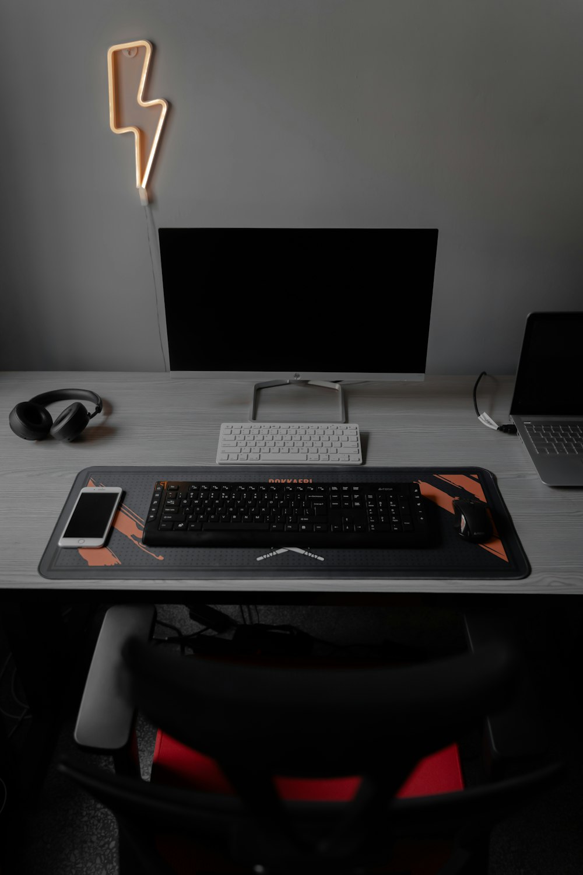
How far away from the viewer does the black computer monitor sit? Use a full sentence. The black computer monitor appears at a camera distance of 158 cm.
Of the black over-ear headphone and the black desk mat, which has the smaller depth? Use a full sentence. For the black over-ear headphone versus the black desk mat, closer to the camera is the black desk mat.
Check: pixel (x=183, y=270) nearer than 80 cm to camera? no
